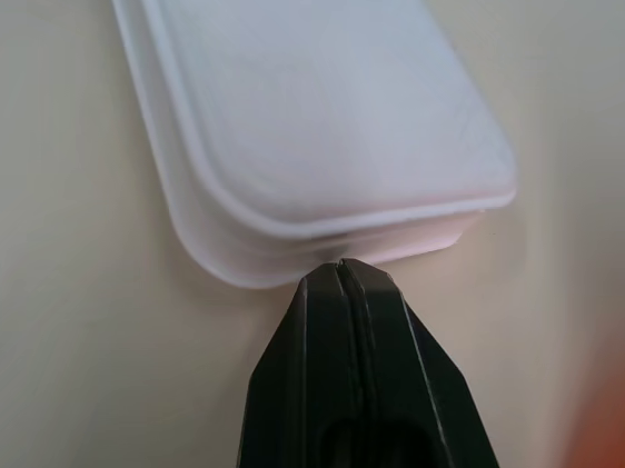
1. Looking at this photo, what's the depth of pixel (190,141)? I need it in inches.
3.3in
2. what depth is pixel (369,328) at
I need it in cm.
6.5cm
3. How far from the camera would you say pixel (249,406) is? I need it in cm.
6.0cm
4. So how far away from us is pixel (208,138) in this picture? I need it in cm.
8.3cm
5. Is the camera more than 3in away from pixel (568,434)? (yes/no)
yes
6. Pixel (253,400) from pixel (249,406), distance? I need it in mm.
1mm
